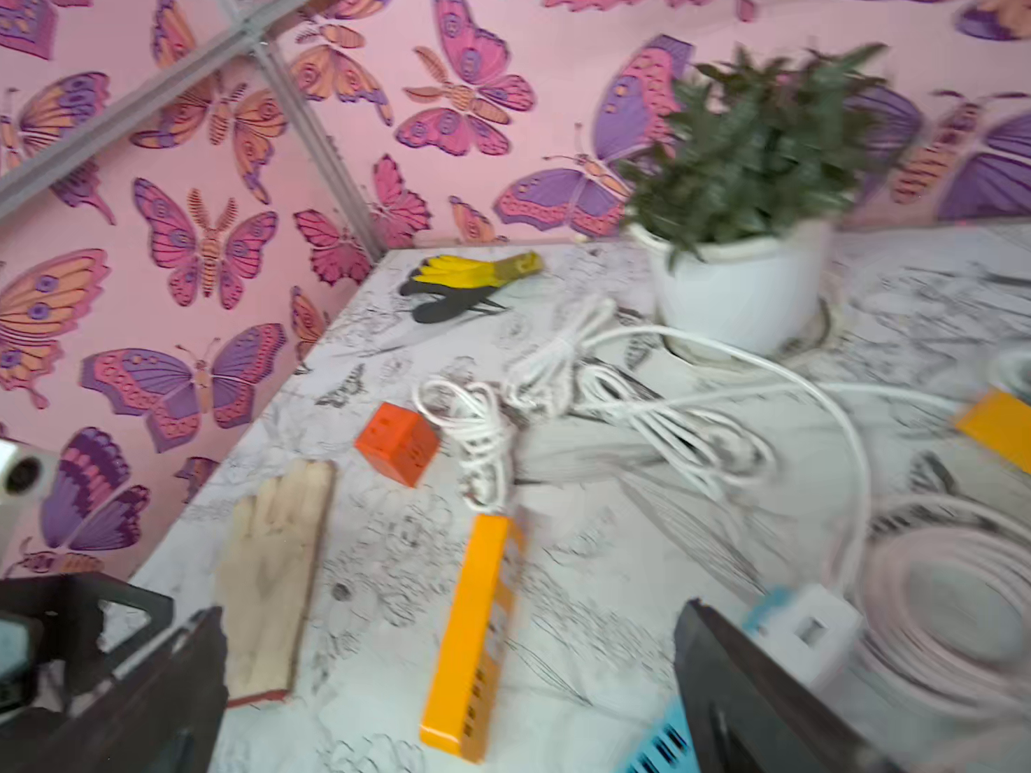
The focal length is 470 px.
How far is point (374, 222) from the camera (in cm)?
93.4
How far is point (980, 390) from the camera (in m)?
0.354
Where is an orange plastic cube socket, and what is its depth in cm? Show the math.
Location: (399, 441)
Endpoints: (369, 424), (429, 462)
Size in pixels = √((429 - 369)² + (462 - 424)²) = 71 px
Physical size ≈ 7.7 cm
Distance = focal length × physical size / size in pixels = 470 × 7.7 / 71 = 51.0 cm
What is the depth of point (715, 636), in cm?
8.2
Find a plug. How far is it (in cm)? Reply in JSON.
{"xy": [809, 631], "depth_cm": 23.8}
